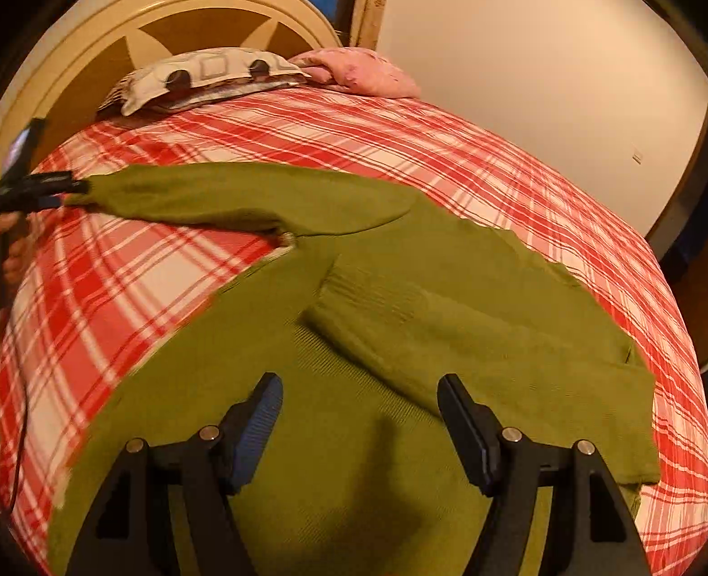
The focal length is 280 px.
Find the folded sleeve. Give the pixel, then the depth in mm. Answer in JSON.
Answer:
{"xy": [447, 345], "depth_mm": 174}

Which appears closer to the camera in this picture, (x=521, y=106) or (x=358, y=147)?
(x=358, y=147)

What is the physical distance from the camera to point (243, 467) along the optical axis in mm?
66

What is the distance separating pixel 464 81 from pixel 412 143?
1457 mm

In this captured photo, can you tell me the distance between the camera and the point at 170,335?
0.471 ft

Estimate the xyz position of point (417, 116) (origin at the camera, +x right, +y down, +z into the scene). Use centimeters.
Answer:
(19.0, -52.5, 71.4)

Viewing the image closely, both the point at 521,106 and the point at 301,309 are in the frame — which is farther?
the point at 521,106

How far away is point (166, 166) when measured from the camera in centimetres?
26.8

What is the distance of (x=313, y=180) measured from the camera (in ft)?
0.93

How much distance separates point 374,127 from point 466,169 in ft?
0.66

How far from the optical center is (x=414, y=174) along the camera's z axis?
1.188ft

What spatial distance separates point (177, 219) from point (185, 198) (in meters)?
0.04

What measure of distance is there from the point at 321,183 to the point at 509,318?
8.92 inches

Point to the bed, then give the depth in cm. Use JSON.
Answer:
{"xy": [447, 142], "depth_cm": 54.4}

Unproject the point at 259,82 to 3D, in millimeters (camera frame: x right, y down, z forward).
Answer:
(-278, -610, 620)

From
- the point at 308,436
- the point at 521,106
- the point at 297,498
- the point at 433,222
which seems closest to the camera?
the point at 297,498

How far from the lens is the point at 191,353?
134 mm

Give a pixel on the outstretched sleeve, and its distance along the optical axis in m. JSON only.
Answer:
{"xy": [230, 201], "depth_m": 0.229}

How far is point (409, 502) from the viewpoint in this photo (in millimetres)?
105

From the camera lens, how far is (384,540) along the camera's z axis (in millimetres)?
90

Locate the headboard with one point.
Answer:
[84,51]
